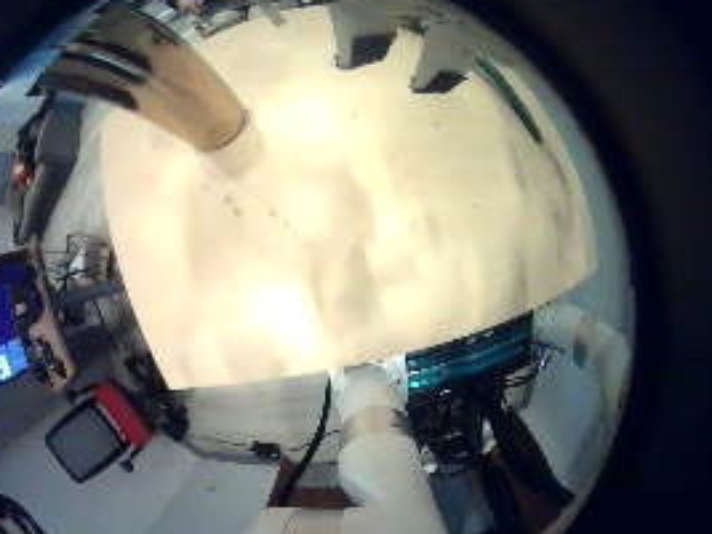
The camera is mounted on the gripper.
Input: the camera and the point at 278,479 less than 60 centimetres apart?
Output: no
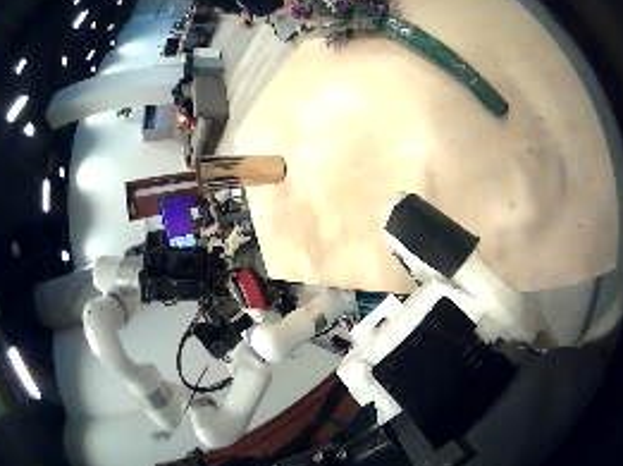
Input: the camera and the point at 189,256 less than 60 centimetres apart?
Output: yes
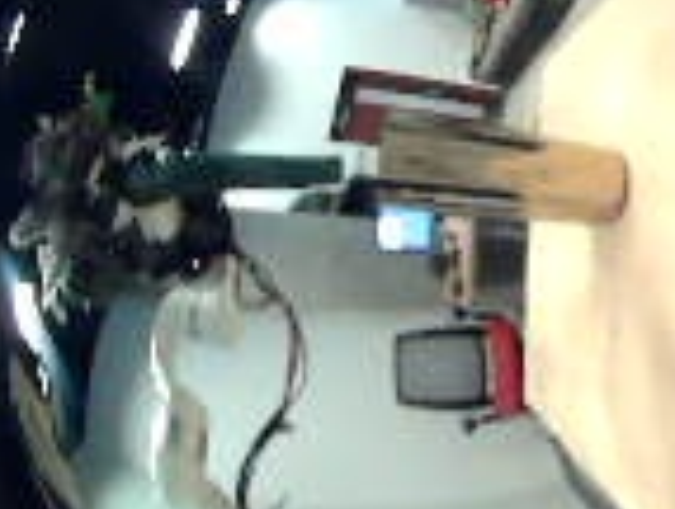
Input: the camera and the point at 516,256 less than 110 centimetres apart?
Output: no
